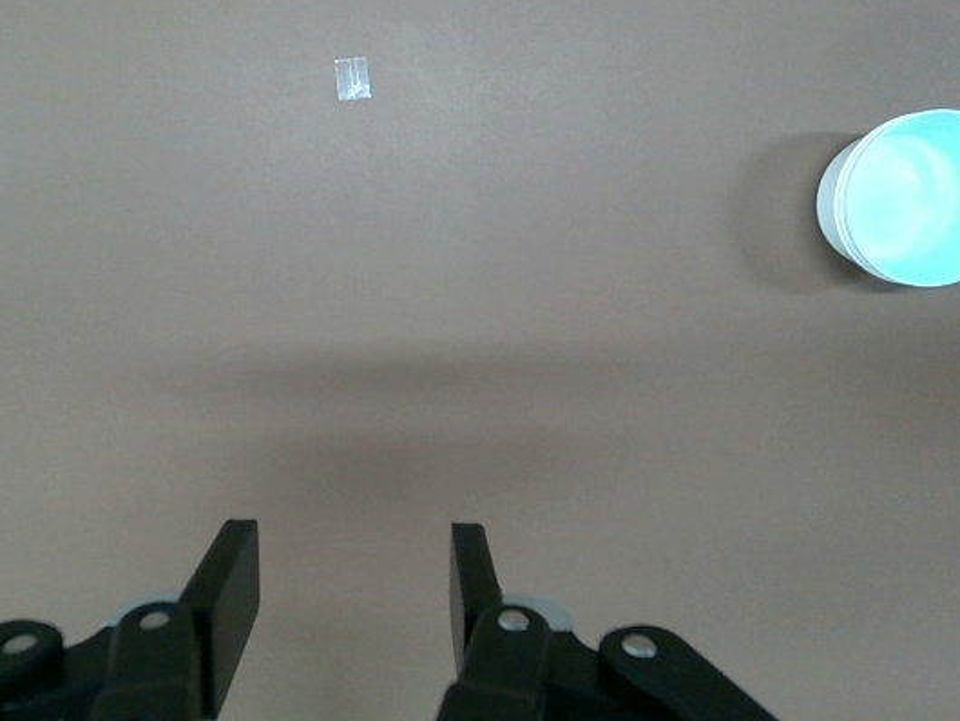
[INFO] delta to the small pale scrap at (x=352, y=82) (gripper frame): Left 0.024m, up 0.188m, forward 0.378m
